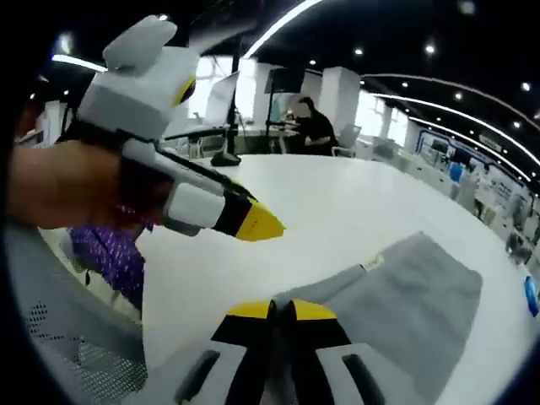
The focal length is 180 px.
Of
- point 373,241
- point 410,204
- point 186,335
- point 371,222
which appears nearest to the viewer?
point 186,335

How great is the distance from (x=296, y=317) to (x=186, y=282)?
96 mm

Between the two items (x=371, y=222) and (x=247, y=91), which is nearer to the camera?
(x=371, y=222)

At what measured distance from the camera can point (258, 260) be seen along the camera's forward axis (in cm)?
16.3

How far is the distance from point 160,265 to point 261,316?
0.109 metres

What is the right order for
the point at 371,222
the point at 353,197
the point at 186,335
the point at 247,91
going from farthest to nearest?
the point at 247,91 → the point at 353,197 → the point at 371,222 → the point at 186,335

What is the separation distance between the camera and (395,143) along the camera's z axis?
1.977 meters

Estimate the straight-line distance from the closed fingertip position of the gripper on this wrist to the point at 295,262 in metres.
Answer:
0.042

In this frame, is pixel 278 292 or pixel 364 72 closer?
pixel 278 292

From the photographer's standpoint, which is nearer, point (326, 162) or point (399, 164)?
point (326, 162)

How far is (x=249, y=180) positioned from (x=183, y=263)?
7.14 inches

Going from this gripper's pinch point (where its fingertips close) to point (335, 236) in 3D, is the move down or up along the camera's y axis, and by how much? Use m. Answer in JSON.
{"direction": "up", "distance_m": 0.028}

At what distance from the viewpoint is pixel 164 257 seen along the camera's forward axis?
0.457ft

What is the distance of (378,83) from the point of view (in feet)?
9.354

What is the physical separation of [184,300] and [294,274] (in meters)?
0.099

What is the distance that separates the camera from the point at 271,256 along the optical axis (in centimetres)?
16.9

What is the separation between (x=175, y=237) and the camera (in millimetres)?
161

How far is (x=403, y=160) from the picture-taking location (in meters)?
1.938

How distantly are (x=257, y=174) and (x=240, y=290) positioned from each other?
22.5 cm

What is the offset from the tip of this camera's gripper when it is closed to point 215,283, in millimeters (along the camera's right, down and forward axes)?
(-61, 2, 5)

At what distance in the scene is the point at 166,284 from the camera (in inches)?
4.69

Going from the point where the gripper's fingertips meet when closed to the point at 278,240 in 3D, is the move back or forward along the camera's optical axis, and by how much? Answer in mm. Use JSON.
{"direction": "forward", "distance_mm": 61}

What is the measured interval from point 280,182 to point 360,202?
153 millimetres

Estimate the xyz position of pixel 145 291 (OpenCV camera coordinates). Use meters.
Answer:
(-0.108, 0.063, 0.108)

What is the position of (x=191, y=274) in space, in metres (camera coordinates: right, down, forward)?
(-0.072, 0.051, 0.134)

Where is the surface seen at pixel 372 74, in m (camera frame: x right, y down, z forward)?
(2.156, -3.158, 2.658)

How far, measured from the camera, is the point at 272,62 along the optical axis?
2789 millimetres
